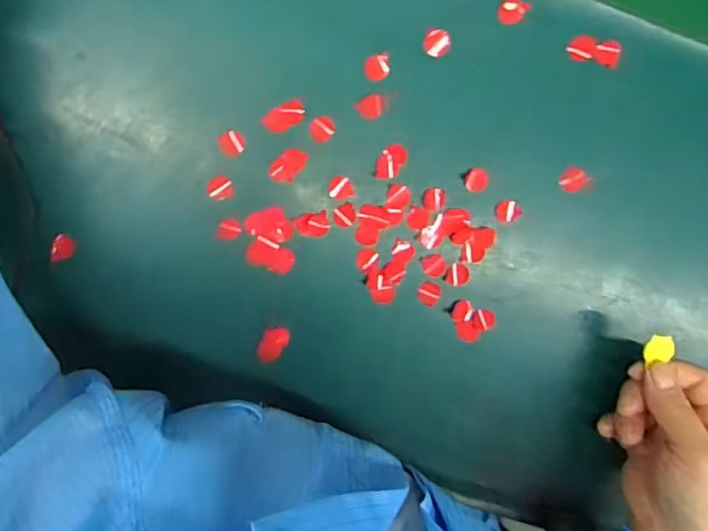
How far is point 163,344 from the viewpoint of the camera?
0.38 m

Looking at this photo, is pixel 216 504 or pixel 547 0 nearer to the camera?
pixel 216 504

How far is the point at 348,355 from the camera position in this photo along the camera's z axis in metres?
0.41

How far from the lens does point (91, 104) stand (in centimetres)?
35.4

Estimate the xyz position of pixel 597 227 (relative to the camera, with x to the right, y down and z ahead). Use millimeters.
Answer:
(167, -27, 443)

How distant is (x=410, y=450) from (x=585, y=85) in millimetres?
278

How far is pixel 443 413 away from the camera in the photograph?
0.44 meters

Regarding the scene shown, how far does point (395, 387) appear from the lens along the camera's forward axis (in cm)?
42.8

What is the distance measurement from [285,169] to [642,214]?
0.25 meters

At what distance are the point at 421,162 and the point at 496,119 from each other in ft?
0.19

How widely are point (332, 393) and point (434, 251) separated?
0.12 metres

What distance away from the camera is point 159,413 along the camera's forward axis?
0.870 feet

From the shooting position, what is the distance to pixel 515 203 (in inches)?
16.54

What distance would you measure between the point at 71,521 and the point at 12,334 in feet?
0.31

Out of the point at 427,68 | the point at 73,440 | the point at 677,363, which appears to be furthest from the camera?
the point at 677,363

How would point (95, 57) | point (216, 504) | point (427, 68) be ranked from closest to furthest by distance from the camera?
point (216, 504) < point (95, 57) < point (427, 68)

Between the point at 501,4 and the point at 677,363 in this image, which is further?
the point at 677,363

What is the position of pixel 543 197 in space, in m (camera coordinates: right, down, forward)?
(0.127, -0.047, 0.428)

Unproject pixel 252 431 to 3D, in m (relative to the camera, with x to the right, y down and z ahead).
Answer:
(-0.054, 0.088, 0.306)

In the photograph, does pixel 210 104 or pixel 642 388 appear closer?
pixel 210 104

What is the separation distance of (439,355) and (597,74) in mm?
217

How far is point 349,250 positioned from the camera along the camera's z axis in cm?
40.6

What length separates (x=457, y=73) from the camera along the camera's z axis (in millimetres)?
397
